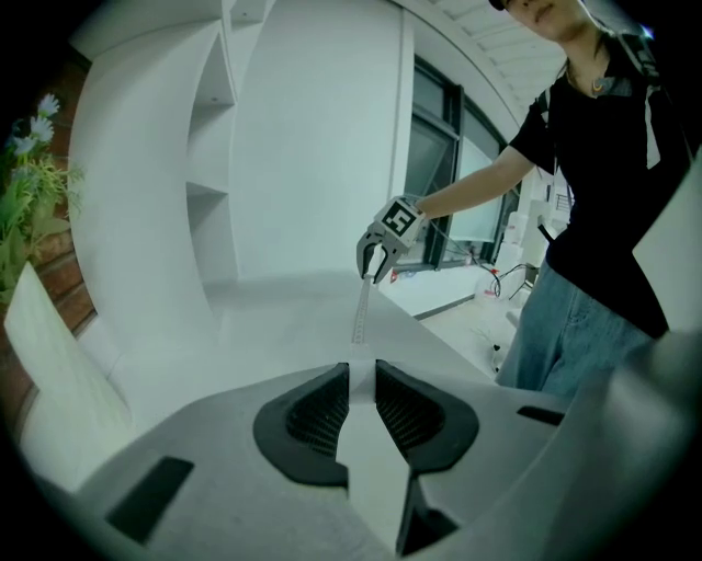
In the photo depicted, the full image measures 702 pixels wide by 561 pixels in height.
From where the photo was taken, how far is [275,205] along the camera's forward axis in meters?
0.68

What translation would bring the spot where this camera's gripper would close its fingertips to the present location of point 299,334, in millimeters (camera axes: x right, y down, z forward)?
(-105, 40, 164)

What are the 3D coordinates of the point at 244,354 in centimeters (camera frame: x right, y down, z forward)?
(-16.9, 11.1, 21.3)

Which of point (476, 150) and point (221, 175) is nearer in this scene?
point (221, 175)

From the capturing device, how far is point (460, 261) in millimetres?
1992

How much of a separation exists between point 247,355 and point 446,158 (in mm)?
2172

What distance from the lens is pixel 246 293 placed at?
37.0 centimetres

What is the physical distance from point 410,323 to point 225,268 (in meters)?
0.50

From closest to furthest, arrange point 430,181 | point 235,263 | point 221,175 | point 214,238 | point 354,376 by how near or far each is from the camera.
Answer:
point 354,376 < point 221,175 < point 214,238 < point 235,263 < point 430,181

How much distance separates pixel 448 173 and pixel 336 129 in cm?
140.2

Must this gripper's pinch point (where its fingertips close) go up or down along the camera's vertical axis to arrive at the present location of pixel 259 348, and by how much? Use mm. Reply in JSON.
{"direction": "down", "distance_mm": 53}

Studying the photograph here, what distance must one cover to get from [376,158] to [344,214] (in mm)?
367

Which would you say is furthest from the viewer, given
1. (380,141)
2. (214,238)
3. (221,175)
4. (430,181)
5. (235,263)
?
(430,181)

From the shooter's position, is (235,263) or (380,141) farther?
(380,141)

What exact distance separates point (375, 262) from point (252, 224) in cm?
73.0

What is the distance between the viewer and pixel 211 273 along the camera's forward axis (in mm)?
376

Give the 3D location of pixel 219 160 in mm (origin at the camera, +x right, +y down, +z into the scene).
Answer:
(-331, -297, 283)

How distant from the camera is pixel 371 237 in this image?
35.9cm

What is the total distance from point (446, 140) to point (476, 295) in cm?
199.6

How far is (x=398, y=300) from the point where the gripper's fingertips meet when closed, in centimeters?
143.5

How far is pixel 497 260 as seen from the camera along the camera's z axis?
206.9 centimetres

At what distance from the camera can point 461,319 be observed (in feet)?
5.37

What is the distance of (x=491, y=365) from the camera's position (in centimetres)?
102.3

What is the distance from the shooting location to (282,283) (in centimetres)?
45.1

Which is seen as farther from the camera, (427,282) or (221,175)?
(427,282)

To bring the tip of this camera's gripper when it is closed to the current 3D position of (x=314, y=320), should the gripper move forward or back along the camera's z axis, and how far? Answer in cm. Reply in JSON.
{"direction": "forward", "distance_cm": 20.6}

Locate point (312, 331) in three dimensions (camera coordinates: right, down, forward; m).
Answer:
(-0.078, 0.090, 0.286)
